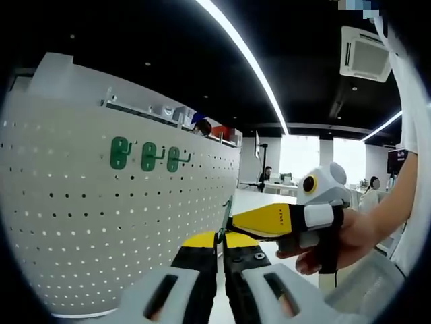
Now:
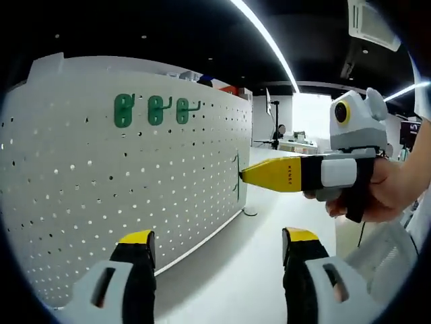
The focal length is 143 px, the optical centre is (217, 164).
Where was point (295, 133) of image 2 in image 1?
[282, 176]
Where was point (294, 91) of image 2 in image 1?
[283, 133]
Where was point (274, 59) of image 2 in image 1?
[266, 100]
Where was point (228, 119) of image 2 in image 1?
[215, 167]
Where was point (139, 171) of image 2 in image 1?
[128, 211]
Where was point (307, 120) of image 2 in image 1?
[294, 162]
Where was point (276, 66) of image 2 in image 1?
[268, 108]
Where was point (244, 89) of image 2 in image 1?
[235, 130]
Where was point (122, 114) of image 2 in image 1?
[117, 156]
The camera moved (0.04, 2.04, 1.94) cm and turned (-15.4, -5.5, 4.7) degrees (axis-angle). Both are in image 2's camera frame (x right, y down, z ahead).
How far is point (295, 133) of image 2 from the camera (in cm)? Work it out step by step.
In image 1: (282, 176)
Lens distortion: too large to triangulate
Depth by eye: about 352.4 cm
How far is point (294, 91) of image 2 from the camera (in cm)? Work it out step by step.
In image 1: (283, 133)
Lens distortion: too large to triangulate
Depth by eye: about 429.6 cm
